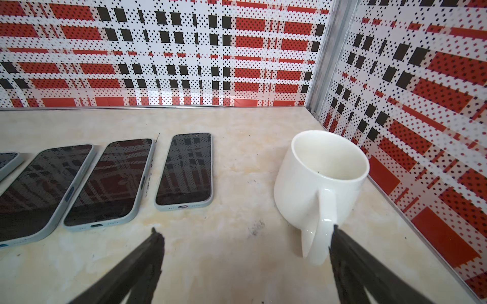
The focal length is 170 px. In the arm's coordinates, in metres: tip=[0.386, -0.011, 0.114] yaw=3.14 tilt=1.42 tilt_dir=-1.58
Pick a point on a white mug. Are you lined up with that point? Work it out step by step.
White mug: pixel (308, 201)
Where the gripper would land if lowered vertically: below the picture
Error right in the picture ≈ 0.066 m
Error up in the picture ≈ 0.063 m
Picture right, in the arm's axes = (cos(yaw), sin(yaw)) = (cos(3.14), sin(3.14)) = (-1.000, 0.002)
Picture up, in the arm's axes = (-sin(yaw), cos(yaw)) = (-0.002, -1.000)
Move = error right · picture right + error up · picture up = 0.066 · (-1.000, 0.002) + 0.063 · (-0.002, -1.000) = (-0.066, -0.063) m
Target = tip + move = (0.386, -0.011) + (-0.066, -0.063) = (0.320, -0.074) m
Length of the move = √((-0.066)² + (-0.063)²) = 0.091 m
Lined up (within 0.02 m)? 0.091 ≥ 0.02, so no
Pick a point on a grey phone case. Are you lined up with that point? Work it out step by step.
Grey phone case: pixel (68, 196)
Where the gripper would land if lowered vertically: below the picture
Error right in the picture ≈ -0.218 m
Error up in the picture ≈ 0.096 m
Picture right, in the arm's axes = (cos(yaw), sin(yaw)) = (cos(3.14), sin(3.14)) = (-1.000, 0.002)
Picture up, in the arm's axes = (-sin(yaw), cos(yaw)) = (-0.002, -1.000)
Move = error right · picture right + error up · picture up = -0.218 · (-1.000, 0.002) + 0.096 · (-0.002, -1.000) = (0.218, -0.096) m
Target = tip + move = (0.386, -0.011) + (0.218, -0.096) = (0.604, -0.107) m
Length of the move = √(0.218² + (-0.096)²) = 0.238 m
Lined up (within 0.02 m)? 0.238 ≥ 0.02, so no
